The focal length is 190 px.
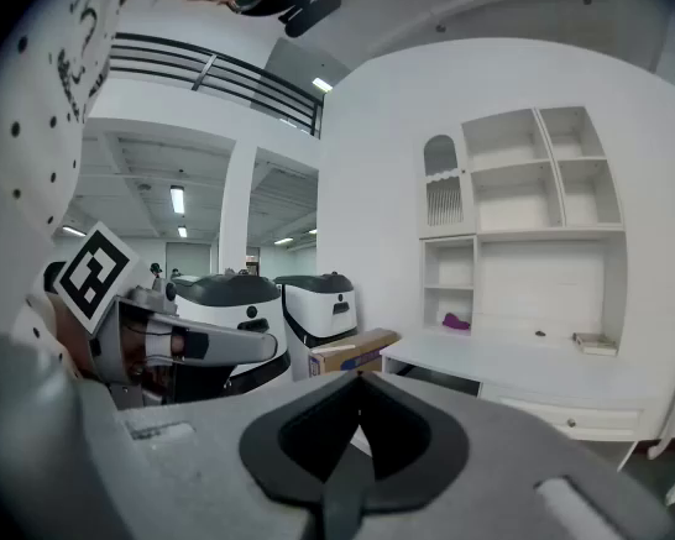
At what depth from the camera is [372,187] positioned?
148.3 centimetres

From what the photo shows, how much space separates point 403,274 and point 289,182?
2.406m

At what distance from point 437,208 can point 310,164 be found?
1766 mm

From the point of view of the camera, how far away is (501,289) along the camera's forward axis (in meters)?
0.776

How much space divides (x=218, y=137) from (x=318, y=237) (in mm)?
1447

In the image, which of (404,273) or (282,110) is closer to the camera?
(404,273)

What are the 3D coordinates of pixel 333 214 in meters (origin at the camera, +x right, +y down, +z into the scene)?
(-0.050, -0.571, 1.887)

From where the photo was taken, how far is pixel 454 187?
76.9 cm

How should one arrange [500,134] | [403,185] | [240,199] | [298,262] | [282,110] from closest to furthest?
[500,134] < [403,185] < [240,199] < [282,110] < [298,262]

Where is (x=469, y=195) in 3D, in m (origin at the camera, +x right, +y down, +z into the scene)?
(0.605, -0.357, 0.713)

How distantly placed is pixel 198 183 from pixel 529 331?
4165 mm

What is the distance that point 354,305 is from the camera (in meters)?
1.389

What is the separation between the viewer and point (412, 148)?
1194 mm

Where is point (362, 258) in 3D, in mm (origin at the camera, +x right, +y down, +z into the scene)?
(210, -94, 1547)

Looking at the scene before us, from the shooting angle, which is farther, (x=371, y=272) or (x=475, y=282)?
(x=371, y=272)

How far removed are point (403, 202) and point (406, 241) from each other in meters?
0.297

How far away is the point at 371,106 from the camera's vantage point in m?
1.520

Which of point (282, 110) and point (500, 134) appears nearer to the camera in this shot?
point (500, 134)

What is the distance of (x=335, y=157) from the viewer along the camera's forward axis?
1.905 metres

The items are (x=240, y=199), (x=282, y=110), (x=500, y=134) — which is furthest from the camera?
(x=282, y=110)

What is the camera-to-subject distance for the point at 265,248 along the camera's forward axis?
6125 millimetres

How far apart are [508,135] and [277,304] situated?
1.588 m

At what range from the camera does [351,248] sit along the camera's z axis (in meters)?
1.654
